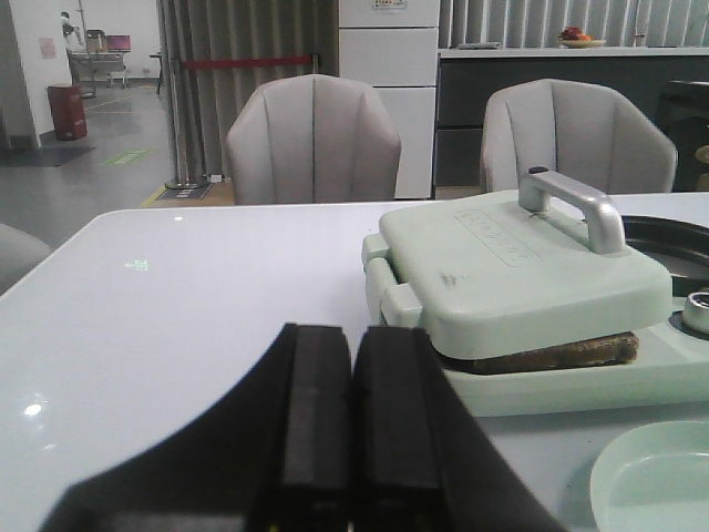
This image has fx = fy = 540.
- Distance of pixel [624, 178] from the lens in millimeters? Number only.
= 1372
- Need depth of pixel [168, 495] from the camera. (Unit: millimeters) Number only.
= 62
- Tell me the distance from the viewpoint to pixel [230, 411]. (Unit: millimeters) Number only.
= 81
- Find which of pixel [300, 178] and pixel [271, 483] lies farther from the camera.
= pixel [300, 178]
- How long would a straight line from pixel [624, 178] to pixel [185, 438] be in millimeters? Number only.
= 1485
